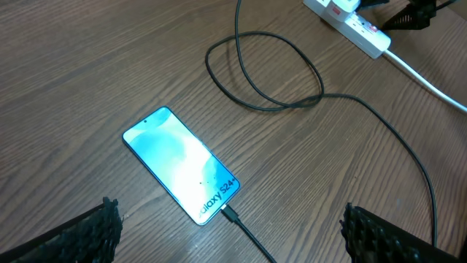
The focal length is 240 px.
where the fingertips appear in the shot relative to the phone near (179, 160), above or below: Below.
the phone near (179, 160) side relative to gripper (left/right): Left.
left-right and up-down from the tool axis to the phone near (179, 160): Left: 2.8 in, then down: 3.8 in.
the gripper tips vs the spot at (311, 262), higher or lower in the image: Higher.
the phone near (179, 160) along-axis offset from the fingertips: 7.5 in.
